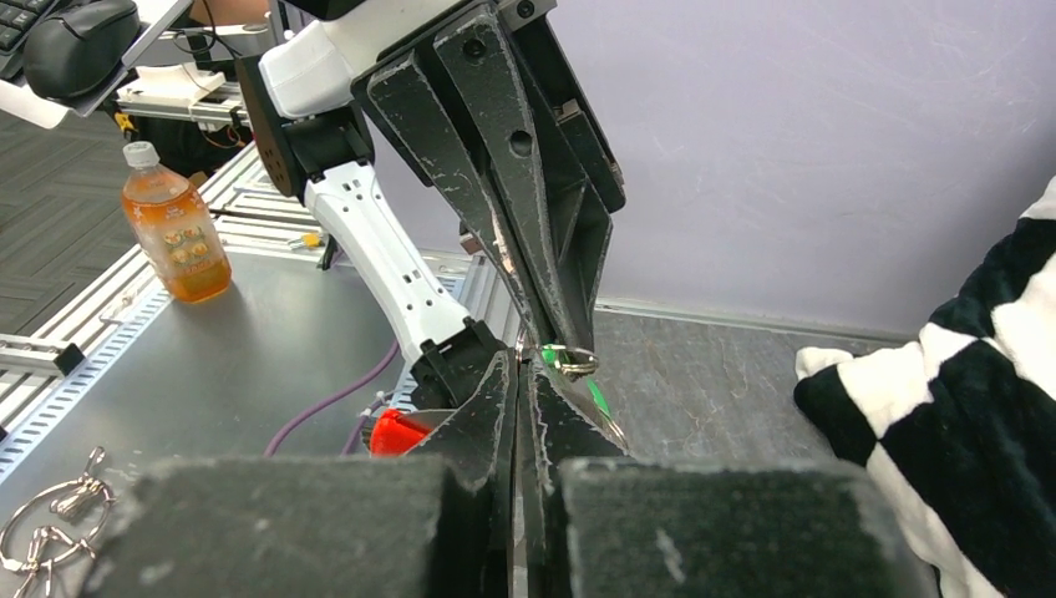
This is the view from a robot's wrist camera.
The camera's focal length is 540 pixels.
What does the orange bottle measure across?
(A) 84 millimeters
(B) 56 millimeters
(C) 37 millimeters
A
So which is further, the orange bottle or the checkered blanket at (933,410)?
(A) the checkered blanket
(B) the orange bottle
B
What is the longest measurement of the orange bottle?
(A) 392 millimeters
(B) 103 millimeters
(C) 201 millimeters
C
